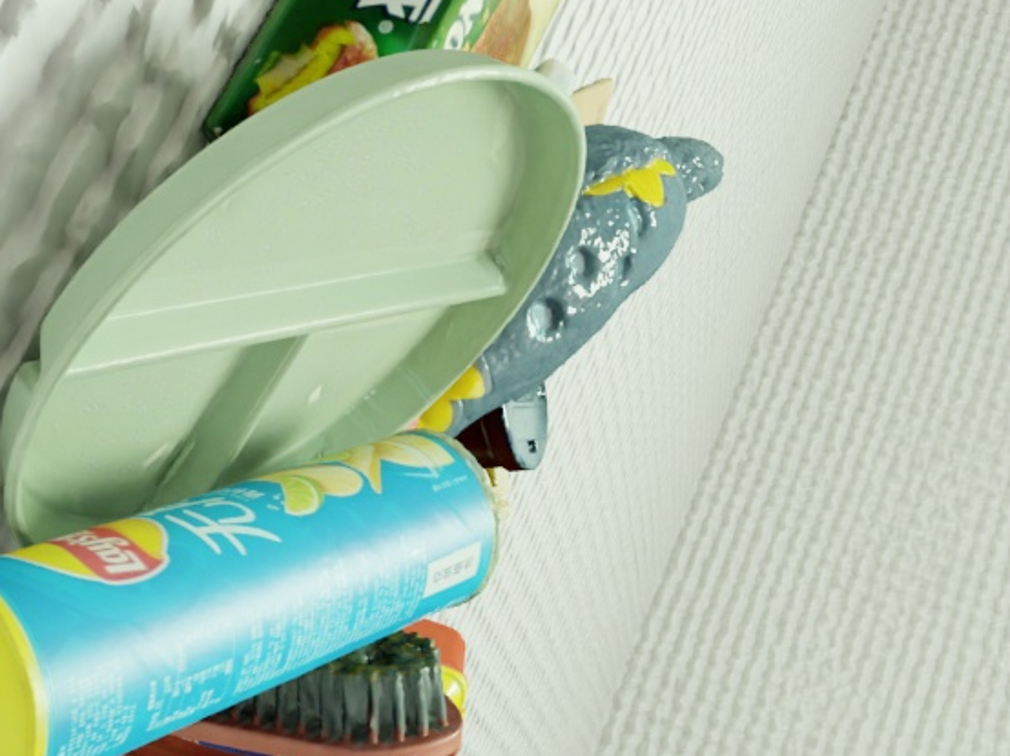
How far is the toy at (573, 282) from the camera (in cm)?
82.5
